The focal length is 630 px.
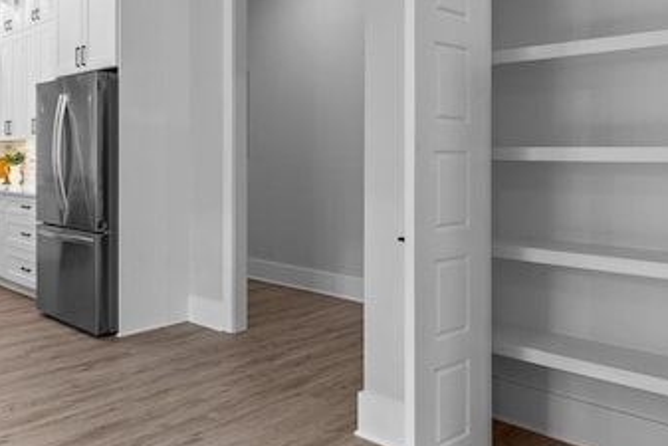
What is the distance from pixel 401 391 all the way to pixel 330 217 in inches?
115

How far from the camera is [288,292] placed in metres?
5.79

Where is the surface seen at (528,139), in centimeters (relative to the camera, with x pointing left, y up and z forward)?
(-83, 38, 298)

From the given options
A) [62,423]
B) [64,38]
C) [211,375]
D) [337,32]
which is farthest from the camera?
[337,32]

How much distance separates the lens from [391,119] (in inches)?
110

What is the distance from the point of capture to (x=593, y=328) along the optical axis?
2.91m

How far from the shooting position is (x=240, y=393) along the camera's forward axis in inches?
132

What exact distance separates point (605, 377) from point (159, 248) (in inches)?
116

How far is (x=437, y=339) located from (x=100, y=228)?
104 inches

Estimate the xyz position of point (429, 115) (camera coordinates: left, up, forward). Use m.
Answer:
(-0.30, 0.36, 2.17)

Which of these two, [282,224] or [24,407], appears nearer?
[24,407]

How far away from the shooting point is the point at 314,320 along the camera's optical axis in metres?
4.90

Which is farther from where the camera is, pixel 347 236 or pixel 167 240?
pixel 347 236

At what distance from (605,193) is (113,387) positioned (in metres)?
2.52

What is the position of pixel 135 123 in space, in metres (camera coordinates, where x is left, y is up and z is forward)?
(1.38, 0.68, 4.19)

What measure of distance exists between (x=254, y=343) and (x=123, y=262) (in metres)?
1.04

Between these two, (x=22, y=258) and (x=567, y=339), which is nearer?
(x=567, y=339)

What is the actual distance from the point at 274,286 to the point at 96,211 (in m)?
2.30

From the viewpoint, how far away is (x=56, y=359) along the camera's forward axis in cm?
371

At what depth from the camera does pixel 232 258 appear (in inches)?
172

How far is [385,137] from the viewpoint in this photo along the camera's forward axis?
2.83 metres

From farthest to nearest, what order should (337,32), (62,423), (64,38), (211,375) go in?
1. (337,32)
2. (64,38)
3. (211,375)
4. (62,423)

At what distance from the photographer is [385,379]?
2948 millimetres
